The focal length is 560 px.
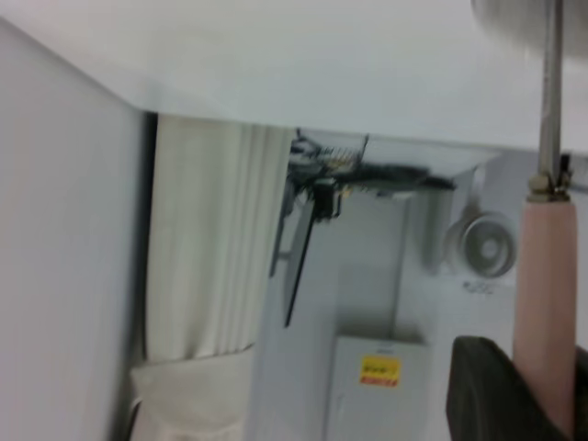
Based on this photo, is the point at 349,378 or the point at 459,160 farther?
the point at 349,378

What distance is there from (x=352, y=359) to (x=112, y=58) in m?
2.848

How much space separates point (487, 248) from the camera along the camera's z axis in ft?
8.524

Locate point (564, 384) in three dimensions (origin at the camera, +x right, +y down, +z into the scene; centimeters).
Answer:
(5.3, 3.1, 10.9)

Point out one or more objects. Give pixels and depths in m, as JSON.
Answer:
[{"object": "pink spoon", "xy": [544, 276], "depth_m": 0.113}]

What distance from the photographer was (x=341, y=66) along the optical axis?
1.446ft

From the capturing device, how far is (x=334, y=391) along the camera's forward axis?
3.153 m

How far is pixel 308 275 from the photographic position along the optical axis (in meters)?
3.150

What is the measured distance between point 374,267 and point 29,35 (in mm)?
2803

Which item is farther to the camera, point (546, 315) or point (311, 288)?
point (311, 288)

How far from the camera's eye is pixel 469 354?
11.4cm

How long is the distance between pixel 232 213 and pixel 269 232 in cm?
9.3

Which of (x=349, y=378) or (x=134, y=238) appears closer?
(x=134, y=238)

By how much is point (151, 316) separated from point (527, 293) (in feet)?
2.261

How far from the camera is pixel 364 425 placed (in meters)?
3.153

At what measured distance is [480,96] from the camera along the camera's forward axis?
1.593 feet

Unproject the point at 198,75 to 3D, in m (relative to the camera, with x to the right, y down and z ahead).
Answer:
(-0.082, -0.137, 0.515)

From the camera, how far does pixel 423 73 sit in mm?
439
